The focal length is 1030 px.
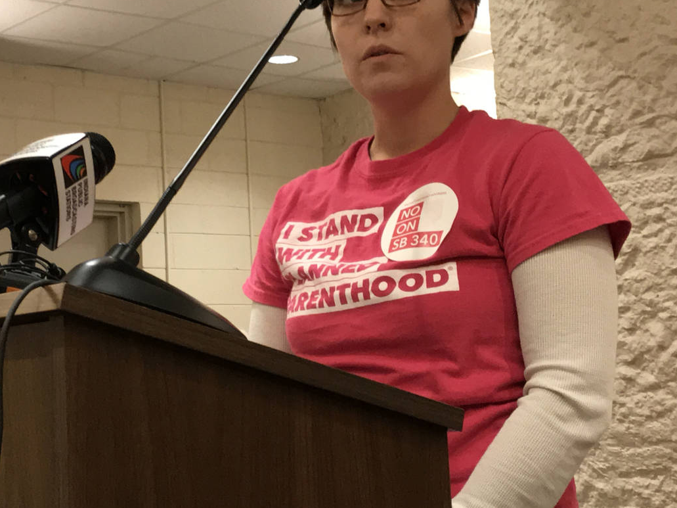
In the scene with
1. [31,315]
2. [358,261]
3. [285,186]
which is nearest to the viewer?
[31,315]

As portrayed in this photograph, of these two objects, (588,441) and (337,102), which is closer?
(588,441)

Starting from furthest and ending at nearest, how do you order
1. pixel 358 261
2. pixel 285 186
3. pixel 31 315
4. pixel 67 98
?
pixel 67 98 > pixel 285 186 > pixel 358 261 > pixel 31 315

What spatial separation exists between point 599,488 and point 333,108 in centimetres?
567

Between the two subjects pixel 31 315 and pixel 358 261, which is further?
pixel 358 261

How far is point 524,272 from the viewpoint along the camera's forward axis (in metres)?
1.01

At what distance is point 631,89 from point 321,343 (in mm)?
647

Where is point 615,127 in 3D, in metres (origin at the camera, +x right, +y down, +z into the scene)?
(0.40, -0.18, 1.51)

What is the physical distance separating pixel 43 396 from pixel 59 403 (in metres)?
0.02

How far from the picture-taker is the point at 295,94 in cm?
692

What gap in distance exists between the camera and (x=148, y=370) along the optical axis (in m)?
0.63

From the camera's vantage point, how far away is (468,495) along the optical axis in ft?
2.96

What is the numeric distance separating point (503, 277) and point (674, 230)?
491mm

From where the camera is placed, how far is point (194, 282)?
636 centimetres

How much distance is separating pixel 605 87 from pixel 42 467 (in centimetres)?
114

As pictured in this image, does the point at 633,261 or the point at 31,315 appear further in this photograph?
the point at 633,261

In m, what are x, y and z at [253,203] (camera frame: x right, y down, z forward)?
(-0.55, -0.33, 6.72)

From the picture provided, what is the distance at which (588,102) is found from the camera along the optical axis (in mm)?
1547

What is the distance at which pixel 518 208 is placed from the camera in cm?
104

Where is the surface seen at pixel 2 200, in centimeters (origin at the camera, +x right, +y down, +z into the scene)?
(-27, -4, 81)

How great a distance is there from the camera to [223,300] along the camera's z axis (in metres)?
6.49

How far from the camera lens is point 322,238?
121 centimetres

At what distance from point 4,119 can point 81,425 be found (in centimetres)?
545
